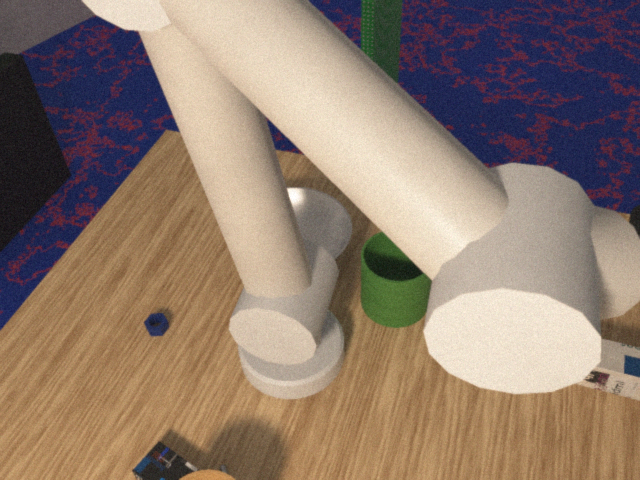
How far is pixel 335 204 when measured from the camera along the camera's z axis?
913 mm

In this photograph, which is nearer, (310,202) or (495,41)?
(310,202)

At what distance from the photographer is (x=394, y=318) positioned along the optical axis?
0.790m

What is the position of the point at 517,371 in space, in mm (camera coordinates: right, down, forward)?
(113, 75, 373)

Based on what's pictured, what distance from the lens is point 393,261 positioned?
84.0 cm

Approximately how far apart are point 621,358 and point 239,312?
0.419m

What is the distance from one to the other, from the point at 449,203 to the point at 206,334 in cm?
50.9

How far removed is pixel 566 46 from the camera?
304.0 centimetres

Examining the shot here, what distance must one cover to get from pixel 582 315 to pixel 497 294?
0.043 m

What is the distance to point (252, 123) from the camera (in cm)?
52.9

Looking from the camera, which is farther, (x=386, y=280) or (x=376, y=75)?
(x=386, y=280)

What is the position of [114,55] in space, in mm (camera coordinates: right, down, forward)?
(-993, -892, 3147)

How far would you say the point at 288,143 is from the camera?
2605 millimetres

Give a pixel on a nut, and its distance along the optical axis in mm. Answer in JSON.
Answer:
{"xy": [154, 320], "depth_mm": 817}

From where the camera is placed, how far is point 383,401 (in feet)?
2.403

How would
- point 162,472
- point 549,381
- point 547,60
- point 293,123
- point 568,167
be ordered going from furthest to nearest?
point 547,60 > point 568,167 > point 162,472 > point 293,123 > point 549,381

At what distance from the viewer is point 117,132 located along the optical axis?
106.42 inches

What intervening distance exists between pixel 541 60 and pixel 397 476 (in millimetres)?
2691
